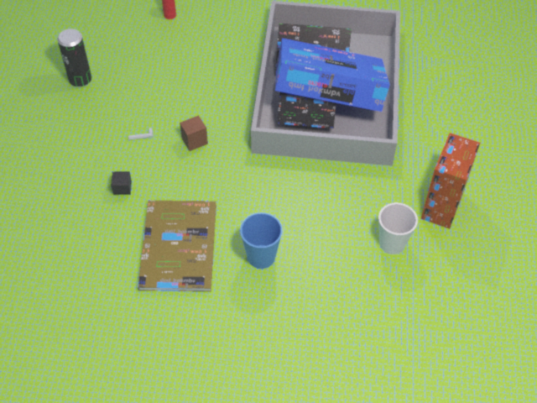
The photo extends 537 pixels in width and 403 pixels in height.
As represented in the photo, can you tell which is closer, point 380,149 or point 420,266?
point 420,266

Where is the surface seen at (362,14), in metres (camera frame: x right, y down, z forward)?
(0.218, -0.435, 1.898)

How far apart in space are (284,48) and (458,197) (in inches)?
19.26

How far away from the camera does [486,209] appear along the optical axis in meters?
1.66

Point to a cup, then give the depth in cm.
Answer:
(261, 235), 157.6 cm

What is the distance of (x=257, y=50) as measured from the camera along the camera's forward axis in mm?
1916

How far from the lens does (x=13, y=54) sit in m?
1.90

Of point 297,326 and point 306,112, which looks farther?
point 306,112

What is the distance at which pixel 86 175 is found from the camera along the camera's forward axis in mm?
1700

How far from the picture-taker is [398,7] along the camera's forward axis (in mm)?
2007

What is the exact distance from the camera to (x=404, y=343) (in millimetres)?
1481

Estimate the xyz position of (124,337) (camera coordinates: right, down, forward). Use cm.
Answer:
(-26.3, 24.7, 148.6)

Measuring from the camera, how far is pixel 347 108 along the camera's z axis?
1.81 m

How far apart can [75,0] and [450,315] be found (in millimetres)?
1189

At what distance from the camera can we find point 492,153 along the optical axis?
1.74 metres

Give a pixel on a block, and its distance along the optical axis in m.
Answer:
(121, 183), 1.643 m

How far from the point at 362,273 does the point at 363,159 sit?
0.883 feet

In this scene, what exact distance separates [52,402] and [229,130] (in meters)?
0.68

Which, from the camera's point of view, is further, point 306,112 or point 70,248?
point 306,112
